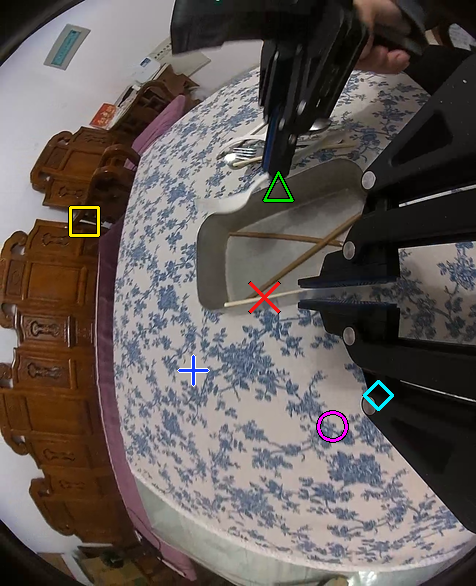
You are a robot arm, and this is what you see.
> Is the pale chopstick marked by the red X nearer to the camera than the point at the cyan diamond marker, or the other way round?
The point at the cyan diamond marker
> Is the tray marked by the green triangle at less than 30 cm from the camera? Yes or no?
Yes
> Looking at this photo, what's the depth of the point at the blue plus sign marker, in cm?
32.2 cm
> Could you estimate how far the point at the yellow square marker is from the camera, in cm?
92.7 cm
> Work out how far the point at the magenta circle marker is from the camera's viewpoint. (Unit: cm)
19.6 cm
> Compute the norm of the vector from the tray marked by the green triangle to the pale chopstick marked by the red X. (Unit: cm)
12.6 cm
